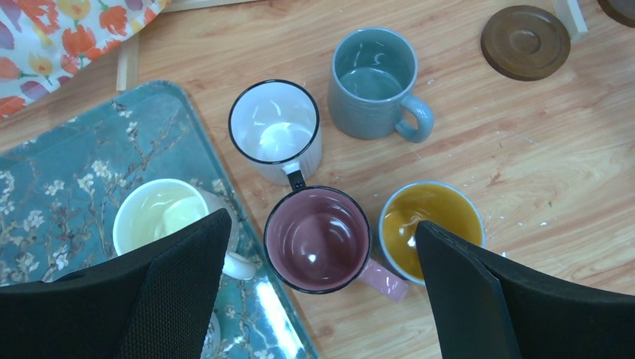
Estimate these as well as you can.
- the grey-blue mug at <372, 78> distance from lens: 0.417 meters.
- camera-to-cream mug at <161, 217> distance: 0.361 meters.
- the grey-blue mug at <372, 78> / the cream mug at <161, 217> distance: 0.305 meters.
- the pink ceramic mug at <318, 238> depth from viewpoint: 0.364 meters.
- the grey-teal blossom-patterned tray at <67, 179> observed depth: 0.400 meters.
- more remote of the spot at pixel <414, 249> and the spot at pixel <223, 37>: The spot at pixel <223, 37>.
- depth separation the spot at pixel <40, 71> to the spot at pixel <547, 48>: 0.076 meters.
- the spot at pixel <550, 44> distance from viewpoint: 0.417 meters.
